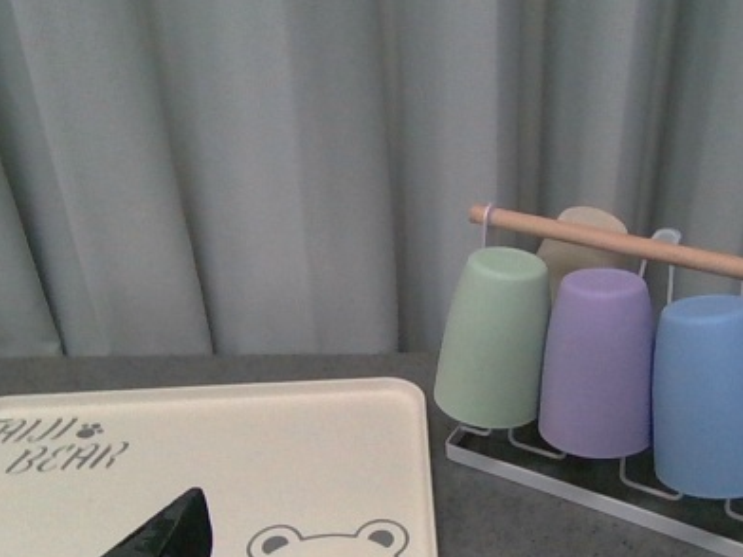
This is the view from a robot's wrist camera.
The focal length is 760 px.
Prompt: how far ahead of the gripper tips is the green cup @ 491,349 along its axis
Roughly is fine.
Response: That'd be 338 mm.

Prompt: which way to nudge the arm for the purple cup @ 601,321, left or right
Response: Hmm, right.

Prompt: Gripper needs to go left or right to reach the blue cup @ 719,432?
Response: For the blue cup @ 719,432, it's right.

Prompt: How far must the jaws travel forward to reach the level of the blue cup @ 719,432? Roughly is fine.
Response: About 265 mm, forward only.

Prompt: Tool tip moves 100 mm along its heading. Still short of the purple cup @ 601,321 afterwards?
Response: yes

